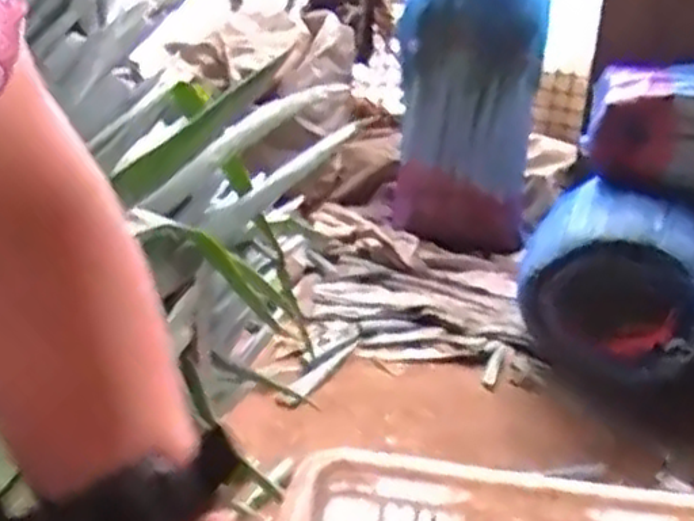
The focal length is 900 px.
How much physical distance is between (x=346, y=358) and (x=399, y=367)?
0.081m

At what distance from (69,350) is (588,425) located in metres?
1.062

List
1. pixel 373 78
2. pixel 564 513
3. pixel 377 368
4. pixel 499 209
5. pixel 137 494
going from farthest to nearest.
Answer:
pixel 373 78 > pixel 499 209 > pixel 377 368 > pixel 564 513 > pixel 137 494

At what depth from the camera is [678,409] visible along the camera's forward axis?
3.997ft

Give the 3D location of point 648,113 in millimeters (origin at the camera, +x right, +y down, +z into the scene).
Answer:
(448, -218, 1297)

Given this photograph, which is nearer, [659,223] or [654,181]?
[659,223]

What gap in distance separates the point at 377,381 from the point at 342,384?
52 millimetres

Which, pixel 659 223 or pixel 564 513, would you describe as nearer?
pixel 564 513

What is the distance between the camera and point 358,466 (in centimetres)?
69.2

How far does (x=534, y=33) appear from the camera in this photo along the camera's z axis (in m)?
1.777

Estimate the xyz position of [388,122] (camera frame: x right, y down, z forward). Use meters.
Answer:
(0.095, -0.312, 2.029)

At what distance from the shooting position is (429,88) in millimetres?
1824

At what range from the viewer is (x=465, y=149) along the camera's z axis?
1.805 m

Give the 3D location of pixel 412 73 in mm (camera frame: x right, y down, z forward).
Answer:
(134, -379, 1811)

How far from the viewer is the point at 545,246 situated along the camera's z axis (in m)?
1.324

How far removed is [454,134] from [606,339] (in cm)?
67.5

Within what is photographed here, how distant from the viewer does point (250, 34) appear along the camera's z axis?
2.024 metres

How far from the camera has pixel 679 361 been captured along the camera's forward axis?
1.207 m

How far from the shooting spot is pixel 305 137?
1.758 meters

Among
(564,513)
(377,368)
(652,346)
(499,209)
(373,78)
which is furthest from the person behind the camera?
(373,78)

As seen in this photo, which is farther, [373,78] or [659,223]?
[373,78]

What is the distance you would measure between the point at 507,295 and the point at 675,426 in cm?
42.1

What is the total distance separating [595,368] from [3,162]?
42.44 inches
